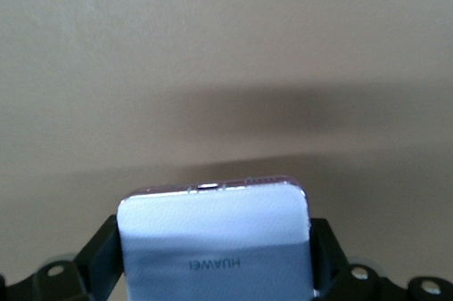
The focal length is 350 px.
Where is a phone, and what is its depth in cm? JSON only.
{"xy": [216, 248], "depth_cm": 13.3}
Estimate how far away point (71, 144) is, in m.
0.203
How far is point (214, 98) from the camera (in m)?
0.204
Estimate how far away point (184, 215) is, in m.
0.134
